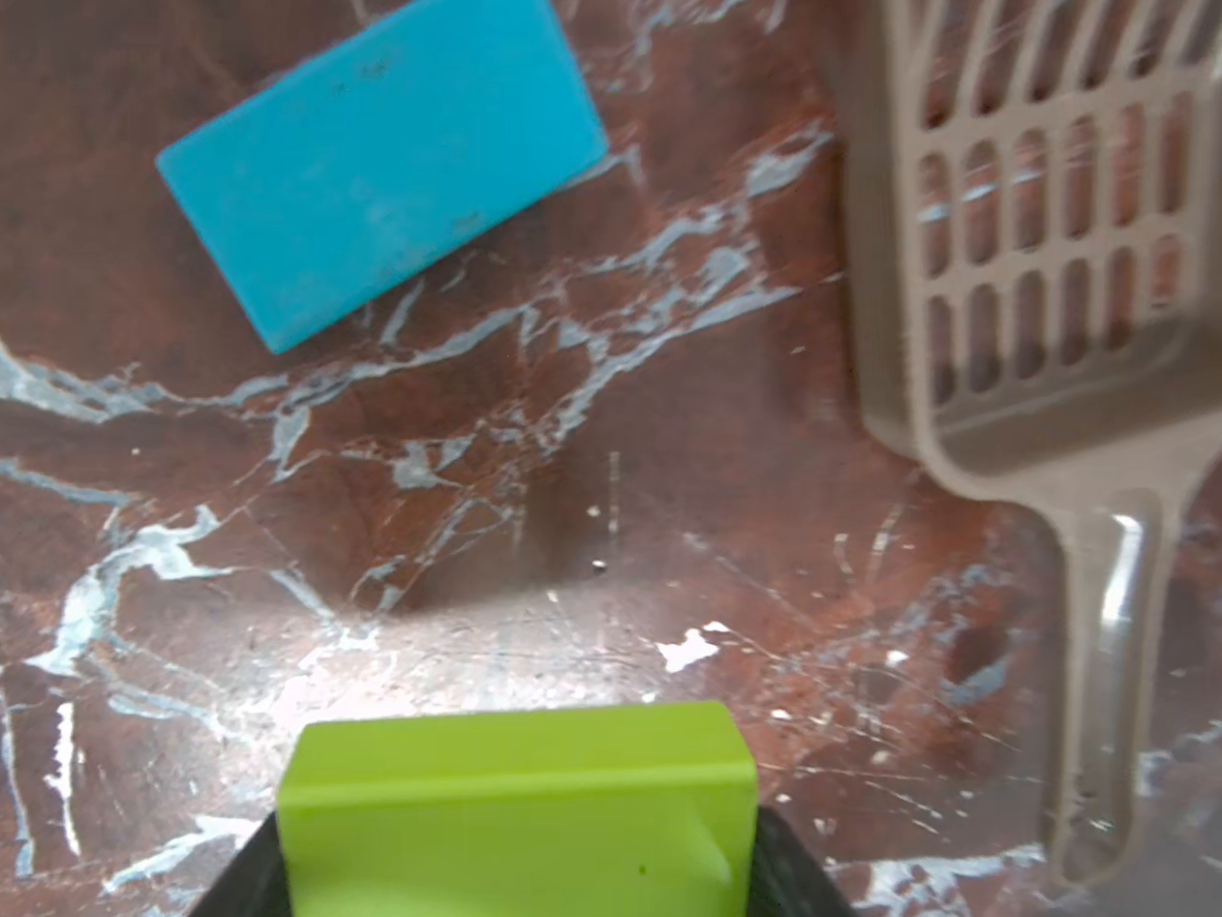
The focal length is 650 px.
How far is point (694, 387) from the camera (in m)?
0.128
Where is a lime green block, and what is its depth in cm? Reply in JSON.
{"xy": [512, 843], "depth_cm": 8.2}
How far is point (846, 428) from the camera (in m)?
0.135
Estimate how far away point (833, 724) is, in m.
0.154
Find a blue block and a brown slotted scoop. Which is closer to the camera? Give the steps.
Blue block: pixel (379, 145), depth ≈ 9.7 cm
Brown slotted scoop: pixel (1090, 196), depth ≈ 13.0 cm
Compare the depths: 9.7 < 13.0
Closer: blue block
